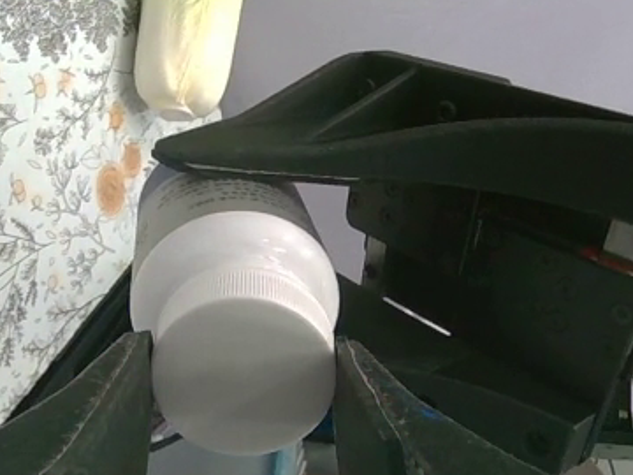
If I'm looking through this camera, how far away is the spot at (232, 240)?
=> ~152 millimetres.
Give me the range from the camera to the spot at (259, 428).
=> ~143 millimetres.
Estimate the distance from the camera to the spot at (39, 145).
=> ~422 millimetres.
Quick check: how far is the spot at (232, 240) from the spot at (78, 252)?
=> ~347 millimetres.
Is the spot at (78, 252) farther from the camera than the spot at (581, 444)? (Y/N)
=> Y.
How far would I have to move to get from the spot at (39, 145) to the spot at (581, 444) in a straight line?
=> ~356 millimetres.
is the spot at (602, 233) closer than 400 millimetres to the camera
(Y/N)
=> Y.
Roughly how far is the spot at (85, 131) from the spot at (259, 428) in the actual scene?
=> ~378 millimetres.
